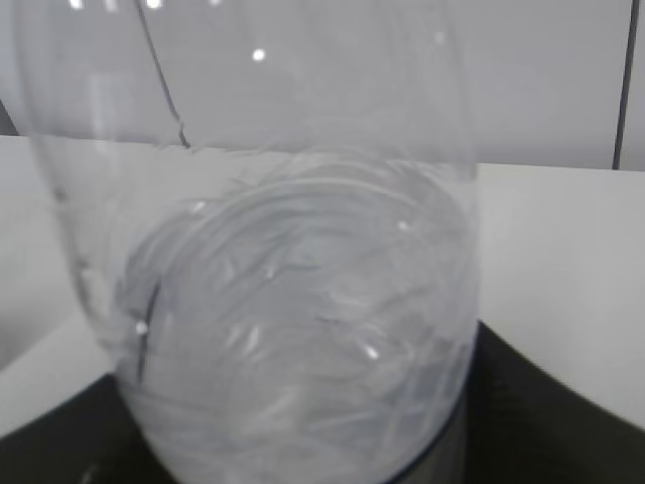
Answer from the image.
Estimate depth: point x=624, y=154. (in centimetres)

34.9

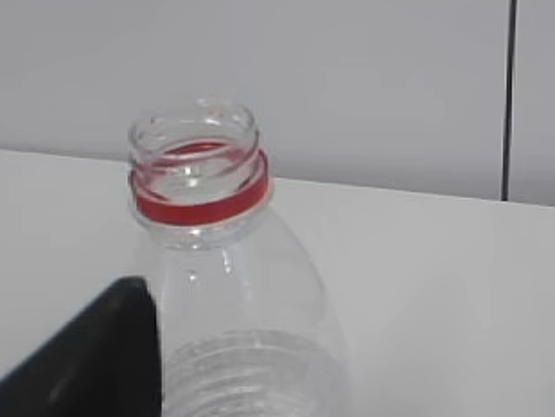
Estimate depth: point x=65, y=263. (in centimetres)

56.3

